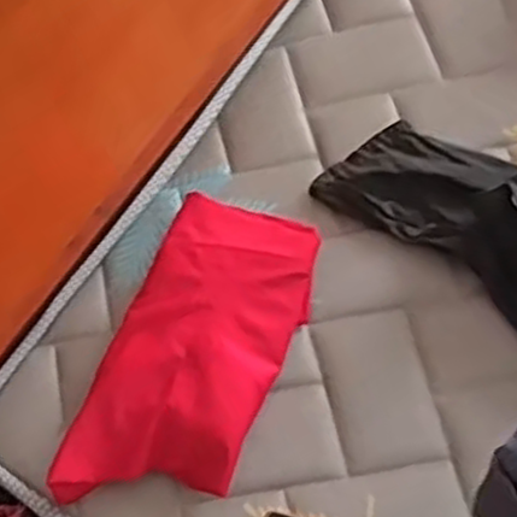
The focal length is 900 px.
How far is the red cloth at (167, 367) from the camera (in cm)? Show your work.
Endpoints: (202, 193), (58, 503)
Real size ≈ 34.8 cm
Size in the image = √((202 − 58)² + (503 − 193)²) = 342 px
Distance = focal length × real size / size in the image = 900 × 34.8 / 342 = 91.6 cm
